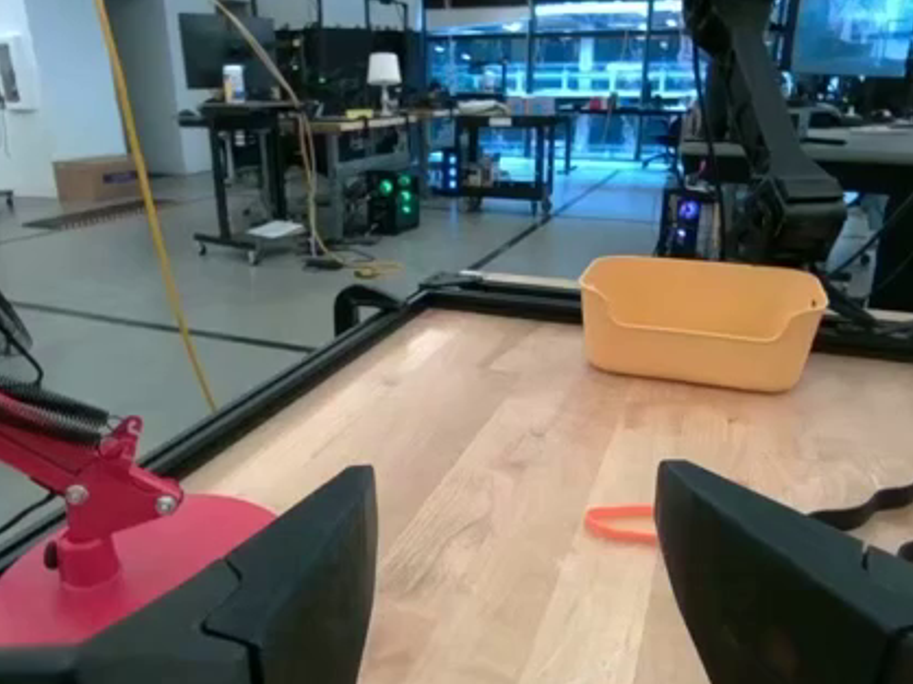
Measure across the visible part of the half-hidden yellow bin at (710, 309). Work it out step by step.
Actual span ~ 18.3 cm
Edge pixels: (585, 312), (815, 333)
Span in pixels = sqrt((815 - 585)**2 + (333 - 312)**2) = 231 px
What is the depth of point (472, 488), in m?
0.456
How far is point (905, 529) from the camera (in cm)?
40.8
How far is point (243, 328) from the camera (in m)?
3.327
